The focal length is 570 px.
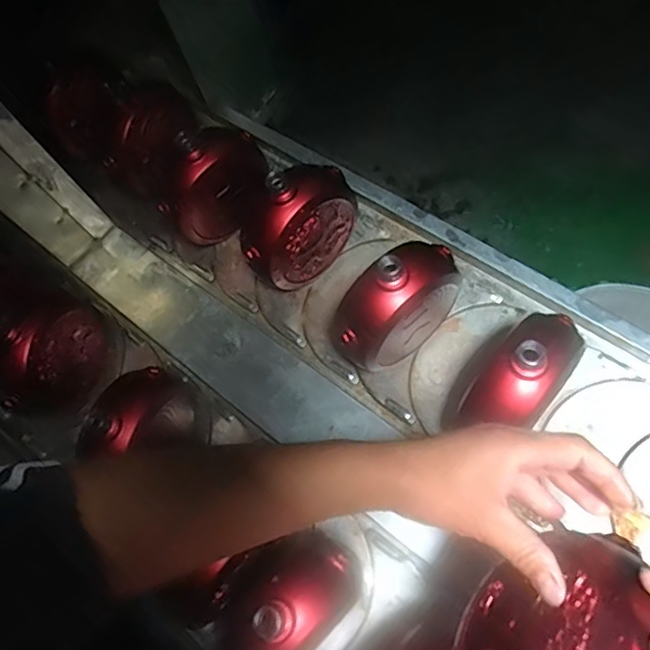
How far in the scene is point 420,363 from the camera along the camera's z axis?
629 millimetres

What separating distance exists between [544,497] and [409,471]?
10.7 centimetres

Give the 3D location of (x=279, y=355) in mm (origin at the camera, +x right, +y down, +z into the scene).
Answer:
(-51, 34, 648)

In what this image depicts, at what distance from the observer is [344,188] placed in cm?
61.5

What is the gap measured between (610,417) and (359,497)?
1.174ft

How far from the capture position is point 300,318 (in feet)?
2.234

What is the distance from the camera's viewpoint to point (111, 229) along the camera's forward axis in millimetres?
746

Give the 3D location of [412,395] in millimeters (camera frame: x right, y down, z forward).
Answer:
(95, 76, 616)

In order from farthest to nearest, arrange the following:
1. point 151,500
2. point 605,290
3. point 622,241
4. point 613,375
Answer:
point 622,241 > point 605,290 > point 613,375 > point 151,500

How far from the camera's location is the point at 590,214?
1423 millimetres

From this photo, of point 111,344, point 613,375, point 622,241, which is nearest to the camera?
point 613,375

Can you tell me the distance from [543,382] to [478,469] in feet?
0.581

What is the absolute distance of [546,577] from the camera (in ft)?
0.973

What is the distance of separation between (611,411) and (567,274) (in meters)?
0.783

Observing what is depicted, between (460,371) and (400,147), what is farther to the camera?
(400,147)

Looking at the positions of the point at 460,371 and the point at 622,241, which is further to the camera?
the point at 622,241

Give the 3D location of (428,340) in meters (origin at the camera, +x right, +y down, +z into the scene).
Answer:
(0.115, 0.017, 0.636)

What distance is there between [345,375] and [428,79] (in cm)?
105.4

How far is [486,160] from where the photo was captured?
4.811 feet

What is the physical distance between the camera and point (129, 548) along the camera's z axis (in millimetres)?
340

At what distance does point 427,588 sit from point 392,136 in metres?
1.201

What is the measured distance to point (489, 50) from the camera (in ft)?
4.553

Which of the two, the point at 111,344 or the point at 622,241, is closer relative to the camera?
the point at 111,344
